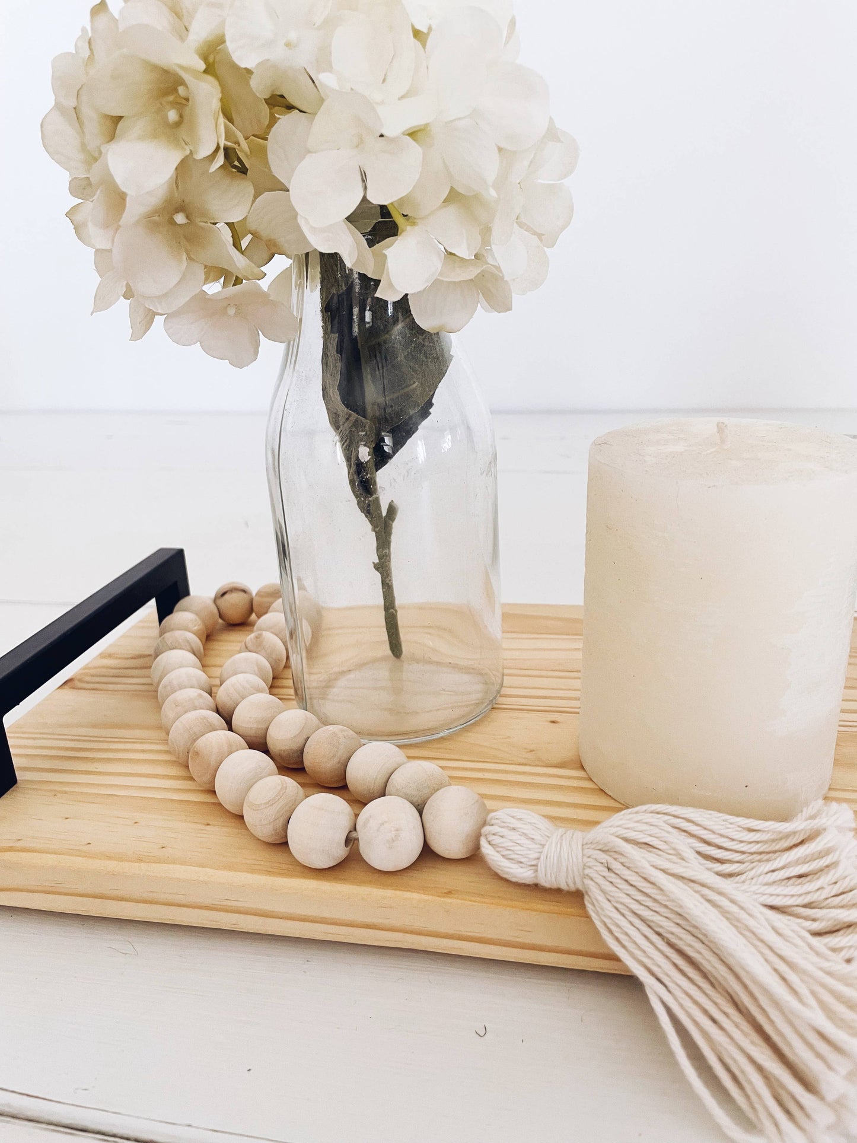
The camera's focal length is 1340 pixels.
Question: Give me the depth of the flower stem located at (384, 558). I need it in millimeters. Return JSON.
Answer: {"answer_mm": 415}

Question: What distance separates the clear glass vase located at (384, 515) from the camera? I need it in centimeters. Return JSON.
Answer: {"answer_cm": 41.1}

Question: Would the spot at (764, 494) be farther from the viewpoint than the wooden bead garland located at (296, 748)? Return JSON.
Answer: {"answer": false}

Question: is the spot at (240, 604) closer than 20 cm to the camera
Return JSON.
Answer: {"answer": false}

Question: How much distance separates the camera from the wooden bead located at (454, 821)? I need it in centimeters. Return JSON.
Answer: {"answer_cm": 35.8}

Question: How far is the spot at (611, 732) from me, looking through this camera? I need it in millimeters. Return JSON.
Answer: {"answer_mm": 376}

